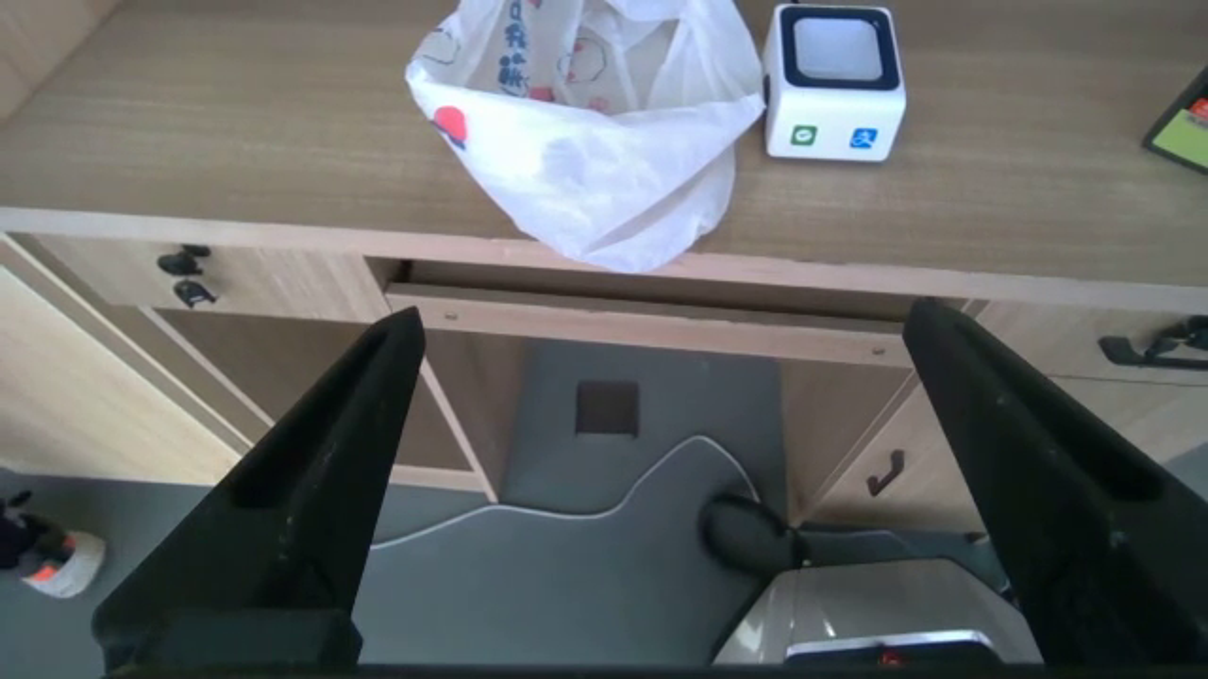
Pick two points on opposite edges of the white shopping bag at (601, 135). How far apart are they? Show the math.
True span ≈ 20.6 cm
Edge pixels: (446, 135), (737, 135)
Span in pixels = 737 − 446 = 291 px
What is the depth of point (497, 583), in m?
1.02
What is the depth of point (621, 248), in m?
0.42
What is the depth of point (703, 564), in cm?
102.9
